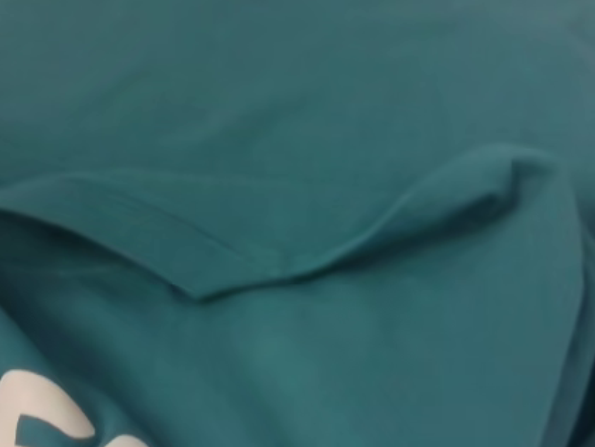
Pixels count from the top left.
Find the distance between the spot at 143,296 and the camera. Report lengths in centimeters. Tell me briefly.
=> Maybe 31.4 centimeters.
How far does the spot at 255,234 lie from the point of view of this shot, in centimeters? Tell me briefly.
=> Its depth is about 33.5 centimeters.
Compute the depth of the spot at 106,376 in camera coordinates. Report lengths in centimeters. Tell me briefly.
=> I'd estimate 28.7 centimeters.
Is the spot at 331,437 nearer the camera than the spot at 564,36 is? Write 1 for yes and 0 for no.
=> 1
What's the distance to the spot at 392,335 from the camera position, in centimeters? Tell me briefly.
=> That's 29.5 centimeters.
